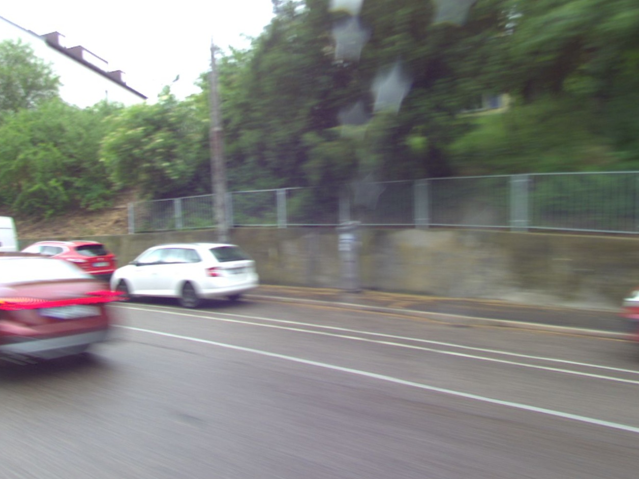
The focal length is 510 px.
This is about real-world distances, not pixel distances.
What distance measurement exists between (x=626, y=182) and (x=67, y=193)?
2118 centimetres

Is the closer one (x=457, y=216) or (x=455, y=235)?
(x=455, y=235)

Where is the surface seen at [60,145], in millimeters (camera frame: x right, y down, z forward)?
(-12121, -4303, 22661)

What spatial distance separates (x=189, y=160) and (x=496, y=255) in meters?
11.6

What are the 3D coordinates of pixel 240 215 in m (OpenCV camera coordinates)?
(-2.79, -0.81, 17.60)

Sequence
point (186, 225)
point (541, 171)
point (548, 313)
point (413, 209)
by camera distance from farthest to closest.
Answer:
point (186, 225) > point (413, 209) > point (541, 171) > point (548, 313)

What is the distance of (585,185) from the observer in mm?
11672

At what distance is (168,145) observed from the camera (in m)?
17.5

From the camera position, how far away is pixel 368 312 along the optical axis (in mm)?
10405

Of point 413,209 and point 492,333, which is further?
point 413,209

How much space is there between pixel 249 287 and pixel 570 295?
6.52 m

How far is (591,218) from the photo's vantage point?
1120 centimetres

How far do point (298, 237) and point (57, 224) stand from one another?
13.4m

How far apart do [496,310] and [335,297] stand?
3683 mm

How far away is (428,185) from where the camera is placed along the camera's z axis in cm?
1453

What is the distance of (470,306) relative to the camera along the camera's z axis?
1060cm

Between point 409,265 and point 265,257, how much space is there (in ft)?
15.9

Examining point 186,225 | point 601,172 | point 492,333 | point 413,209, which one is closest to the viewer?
point 492,333

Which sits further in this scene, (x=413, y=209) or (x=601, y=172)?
(x=413, y=209)

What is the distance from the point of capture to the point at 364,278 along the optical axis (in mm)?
13356

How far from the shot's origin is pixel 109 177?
2204cm

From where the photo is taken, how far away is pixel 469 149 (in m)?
16.0

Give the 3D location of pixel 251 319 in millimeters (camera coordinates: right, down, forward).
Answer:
(-1330, 1511, 9790)
